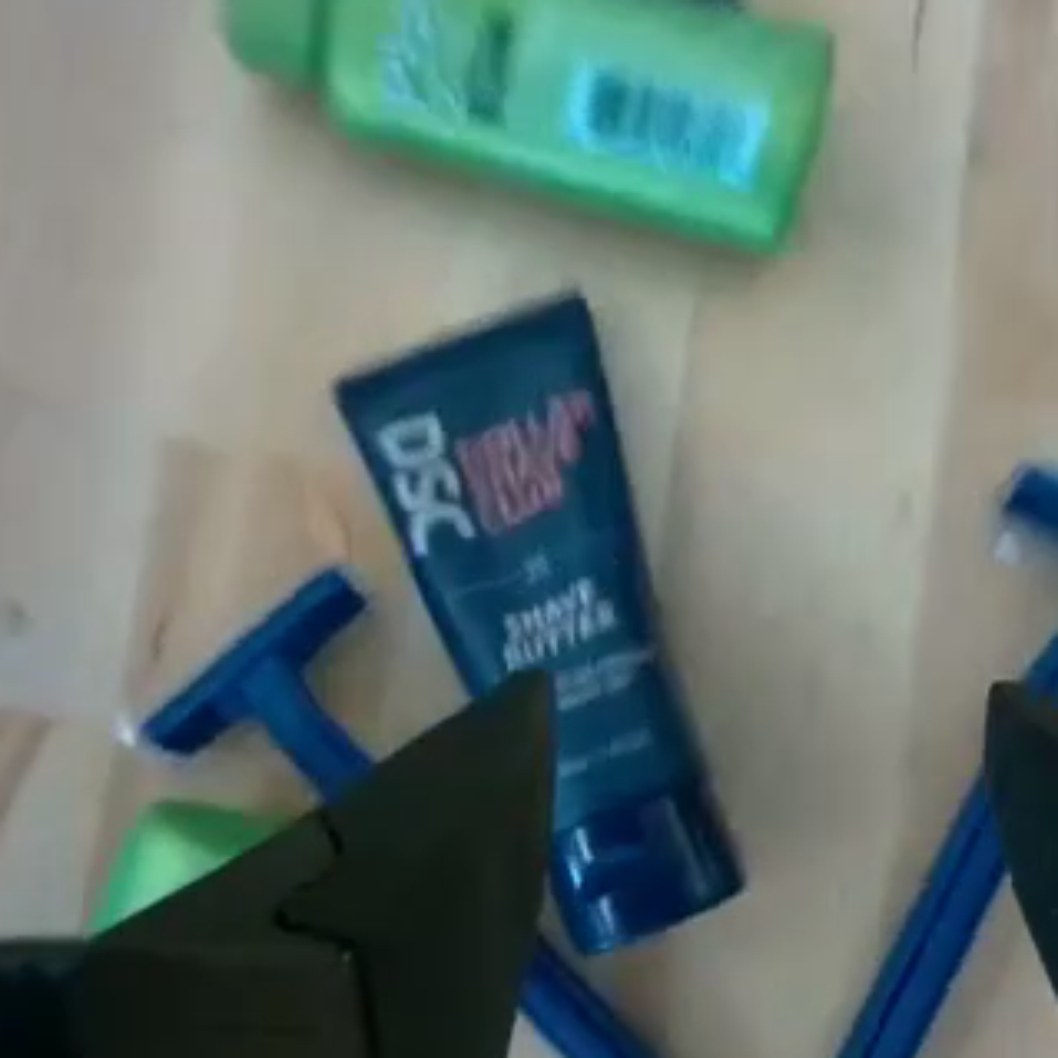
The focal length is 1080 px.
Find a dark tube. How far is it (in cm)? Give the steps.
Pixel: (542, 641)
Endpoints: (454, 341), (695, 912)
Apparent size = √((695 - 454)² + (912 - 341)²) = 620 px
Physical size ≈ 10.2 cm
Distance from the camera = focal length · physical size / apparent size = 1080 · 10.2 / 620 = 17.8 cm
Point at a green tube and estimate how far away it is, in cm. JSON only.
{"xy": [535, 87], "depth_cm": 16.7}
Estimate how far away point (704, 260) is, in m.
0.195
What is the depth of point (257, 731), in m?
0.181
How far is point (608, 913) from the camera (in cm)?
16.8
